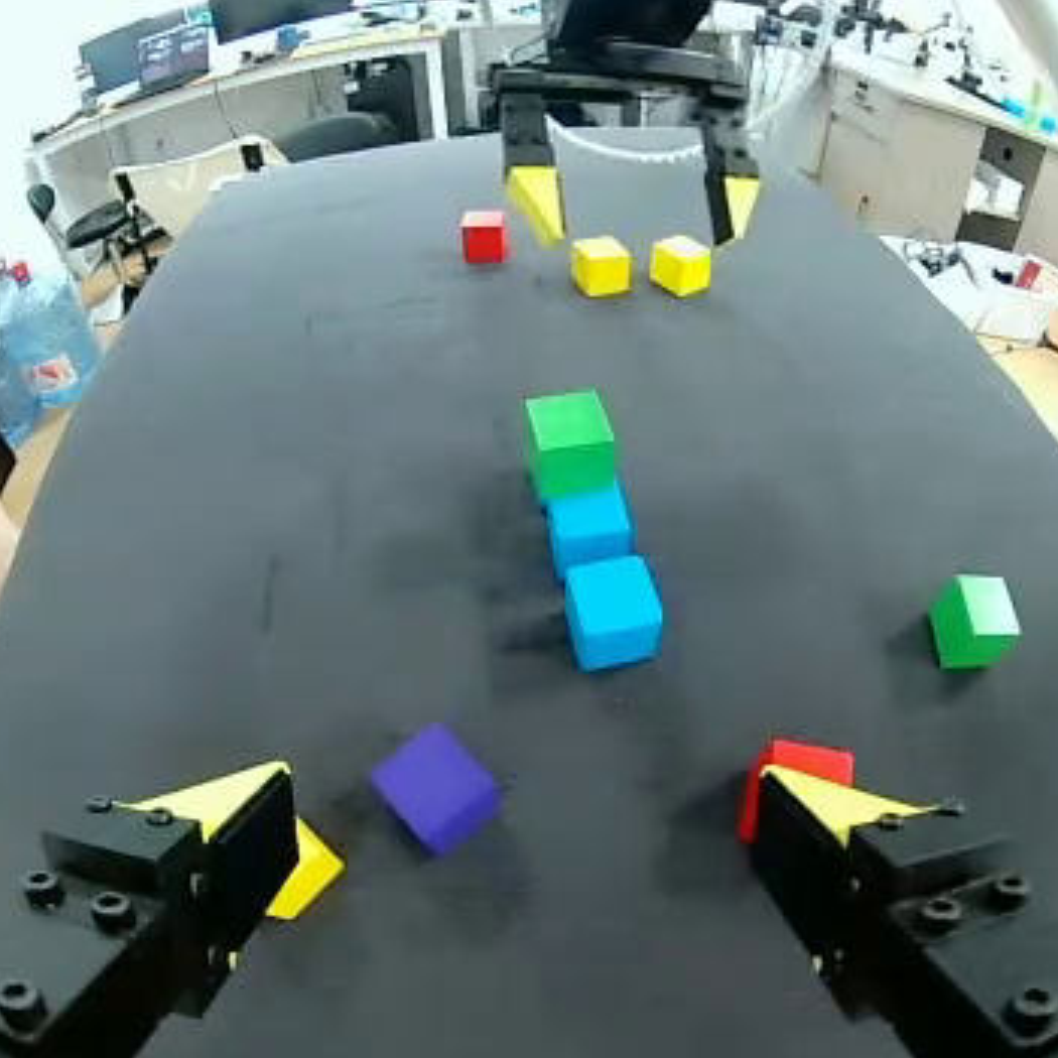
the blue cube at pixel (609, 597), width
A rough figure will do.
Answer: 3cm
